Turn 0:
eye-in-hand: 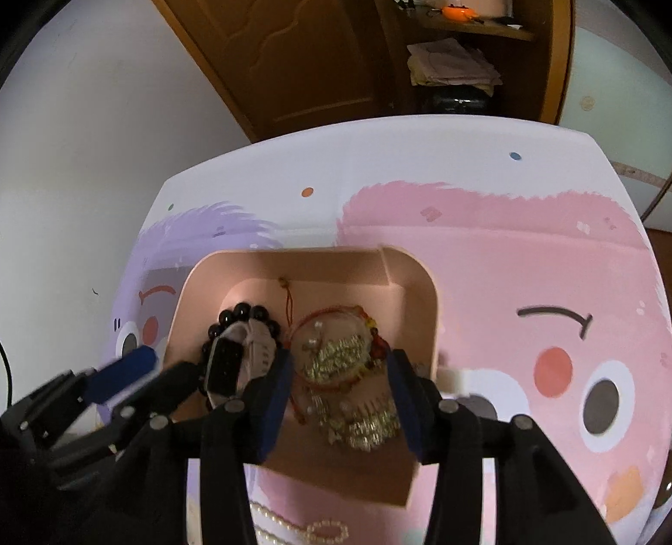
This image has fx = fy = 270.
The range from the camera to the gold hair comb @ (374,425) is 13.5 centimeters.
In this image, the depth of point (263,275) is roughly 20.2 centimeters.
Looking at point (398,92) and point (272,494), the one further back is point (398,92).
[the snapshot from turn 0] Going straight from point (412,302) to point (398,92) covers 127.6 centimeters.
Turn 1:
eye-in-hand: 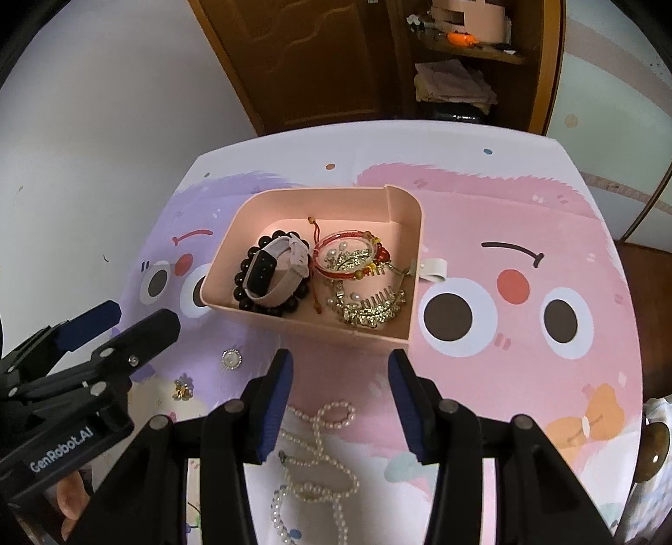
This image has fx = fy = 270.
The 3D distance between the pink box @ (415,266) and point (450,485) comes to 15.7 centimeters.
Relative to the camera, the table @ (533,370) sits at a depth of 15.6 centimeters.
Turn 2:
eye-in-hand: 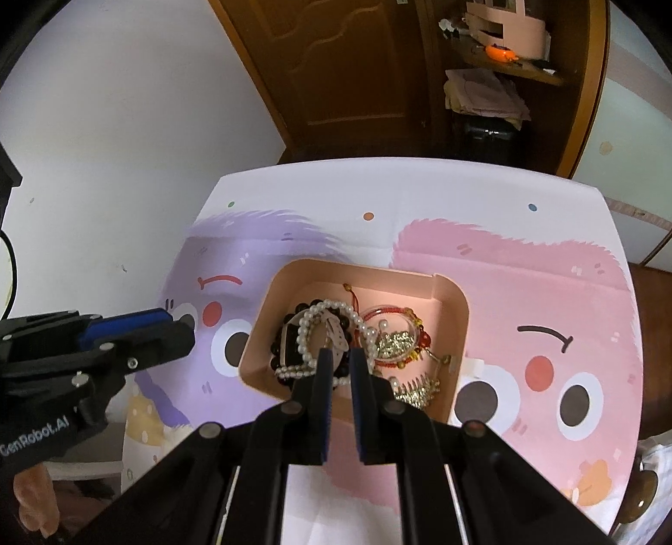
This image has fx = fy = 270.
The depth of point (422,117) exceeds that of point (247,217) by 77.0 centimeters.
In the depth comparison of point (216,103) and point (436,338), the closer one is point (436,338).
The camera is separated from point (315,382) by 9.1 centimeters.
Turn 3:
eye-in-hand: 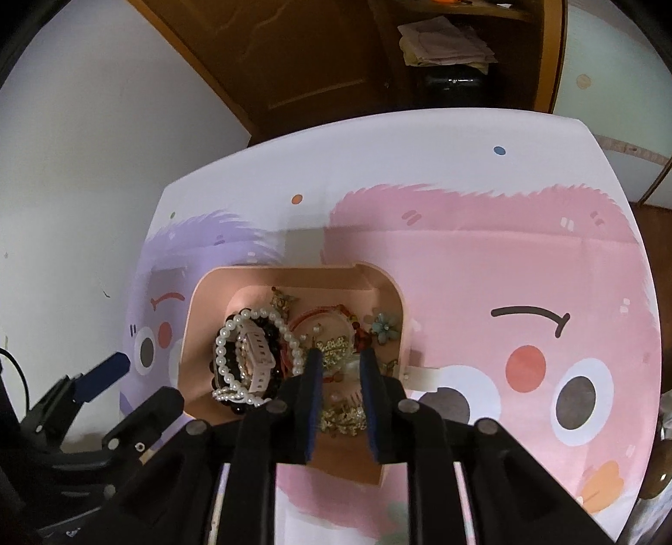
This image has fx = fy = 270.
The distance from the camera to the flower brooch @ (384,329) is 17.5 centimeters.
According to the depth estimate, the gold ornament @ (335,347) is 18.5 centimeters from the camera.
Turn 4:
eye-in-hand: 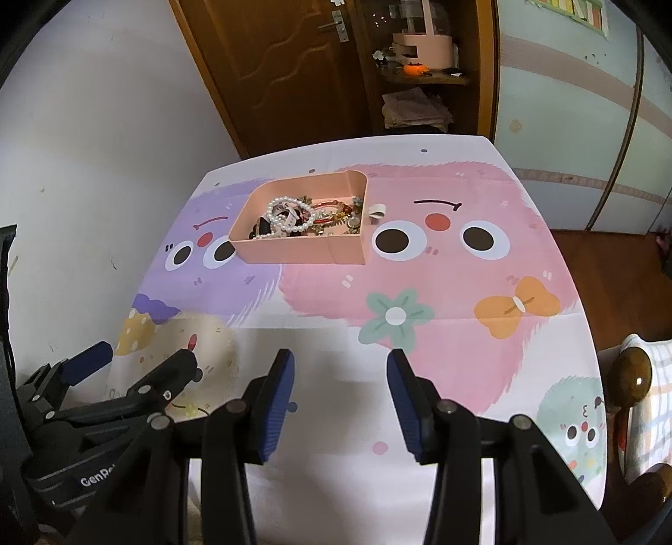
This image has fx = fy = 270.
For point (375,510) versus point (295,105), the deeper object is point (295,105).
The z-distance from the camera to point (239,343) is 27.6 centimeters.
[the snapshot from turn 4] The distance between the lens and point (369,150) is 46.8 centimeters.
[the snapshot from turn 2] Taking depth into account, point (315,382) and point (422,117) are 141.7 centimeters apart.
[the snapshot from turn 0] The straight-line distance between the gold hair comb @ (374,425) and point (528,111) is 81.9 centimeters.
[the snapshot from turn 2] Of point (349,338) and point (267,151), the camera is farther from point (267,151).
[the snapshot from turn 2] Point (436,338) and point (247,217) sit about 29.9 centimeters from each other.
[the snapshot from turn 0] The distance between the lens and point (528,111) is 47.9 centimeters.
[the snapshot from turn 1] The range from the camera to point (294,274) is 20.5 centimeters.
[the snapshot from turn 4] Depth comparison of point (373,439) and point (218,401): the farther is point (218,401).
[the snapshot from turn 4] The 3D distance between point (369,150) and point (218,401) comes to 47.8 centimeters.
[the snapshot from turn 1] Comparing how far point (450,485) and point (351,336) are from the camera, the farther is point (351,336).
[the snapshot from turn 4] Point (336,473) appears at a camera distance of 17.6 centimeters.
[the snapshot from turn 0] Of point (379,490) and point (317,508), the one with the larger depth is point (317,508).
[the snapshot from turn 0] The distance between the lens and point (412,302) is 16.4 centimeters.
